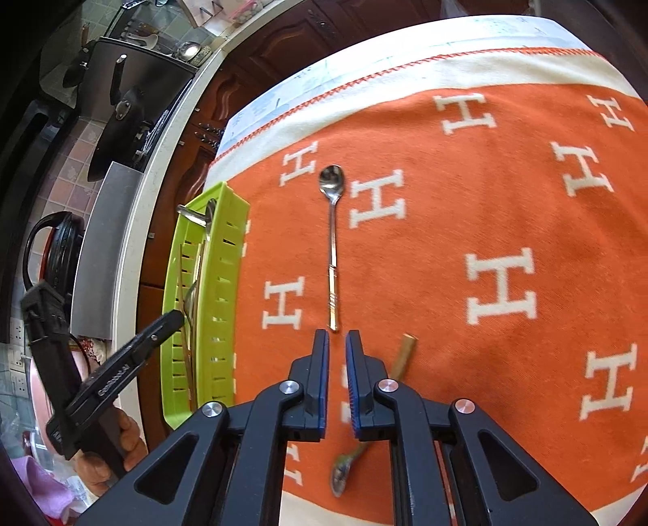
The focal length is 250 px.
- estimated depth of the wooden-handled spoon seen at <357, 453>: 0.151 m
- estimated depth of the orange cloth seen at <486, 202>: 0.141 m
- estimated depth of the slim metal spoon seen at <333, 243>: 0.199 m
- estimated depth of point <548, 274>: 0.112 m
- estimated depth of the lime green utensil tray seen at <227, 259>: 0.246 m
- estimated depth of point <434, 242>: 0.158 m
